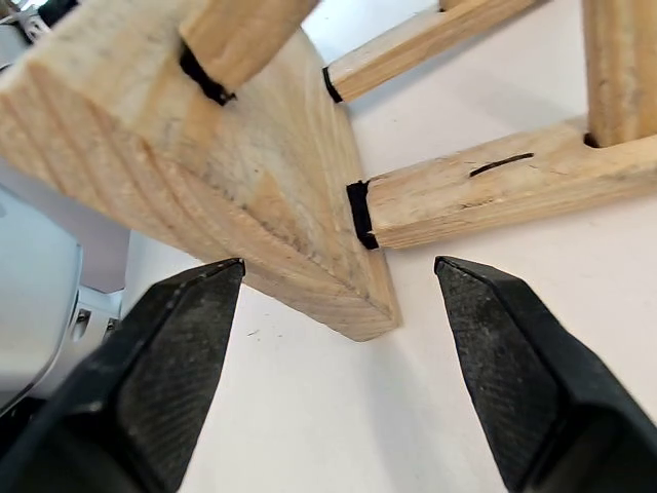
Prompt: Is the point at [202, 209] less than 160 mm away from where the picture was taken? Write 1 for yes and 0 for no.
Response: 1

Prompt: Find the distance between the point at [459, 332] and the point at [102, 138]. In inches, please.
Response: The distance is about 3.8 in.

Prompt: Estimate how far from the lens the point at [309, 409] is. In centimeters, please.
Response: About 15.1 cm from the camera.

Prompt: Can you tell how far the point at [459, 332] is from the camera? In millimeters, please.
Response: That's 86 mm.

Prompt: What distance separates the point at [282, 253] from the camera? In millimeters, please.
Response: It's about 95 mm away.

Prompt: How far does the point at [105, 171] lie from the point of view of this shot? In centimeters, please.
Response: Roughly 6.9 cm from the viewpoint.

